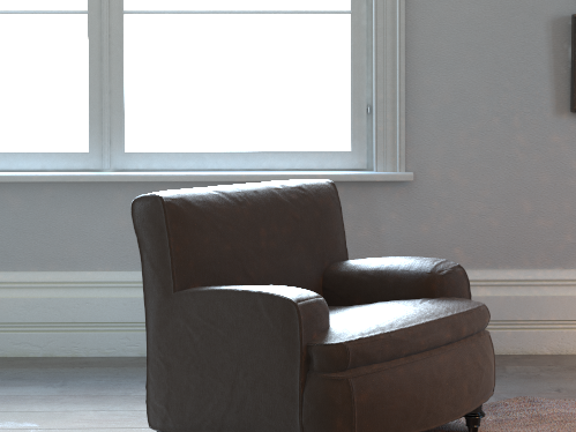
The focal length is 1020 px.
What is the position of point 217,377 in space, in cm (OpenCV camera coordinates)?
(-20, 46, 306)

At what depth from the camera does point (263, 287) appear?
2.98 m

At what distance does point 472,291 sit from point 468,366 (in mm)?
1329

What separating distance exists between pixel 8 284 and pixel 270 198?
155 cm

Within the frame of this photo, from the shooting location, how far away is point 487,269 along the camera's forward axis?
436cm

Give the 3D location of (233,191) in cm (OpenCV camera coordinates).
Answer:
(-18, -8, 340)

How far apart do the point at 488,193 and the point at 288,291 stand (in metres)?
1.69

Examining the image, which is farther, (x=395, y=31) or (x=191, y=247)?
(x=395, y=31)

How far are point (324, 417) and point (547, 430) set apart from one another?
908 mm

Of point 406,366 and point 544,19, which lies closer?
point 406,366

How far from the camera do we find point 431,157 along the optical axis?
4329 millimetres

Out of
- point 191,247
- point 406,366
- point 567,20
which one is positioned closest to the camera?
point 406,366

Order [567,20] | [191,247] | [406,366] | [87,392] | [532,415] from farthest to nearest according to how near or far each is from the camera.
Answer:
[567,20] → [87,392] → [532,415] → [191,247] → [406,366]

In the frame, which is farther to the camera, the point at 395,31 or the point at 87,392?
the point at 395,31

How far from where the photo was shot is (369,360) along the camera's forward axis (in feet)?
9.23

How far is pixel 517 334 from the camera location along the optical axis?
4.34m

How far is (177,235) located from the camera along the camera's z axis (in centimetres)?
320

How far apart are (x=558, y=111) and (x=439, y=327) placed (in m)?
1.65

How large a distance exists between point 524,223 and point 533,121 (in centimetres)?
44

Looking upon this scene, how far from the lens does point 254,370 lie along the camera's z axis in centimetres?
294

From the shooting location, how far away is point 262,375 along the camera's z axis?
292 centimetres

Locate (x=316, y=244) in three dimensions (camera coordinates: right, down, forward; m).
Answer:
(0.10, 0.10, 3.59)

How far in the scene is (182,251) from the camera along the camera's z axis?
126 inches
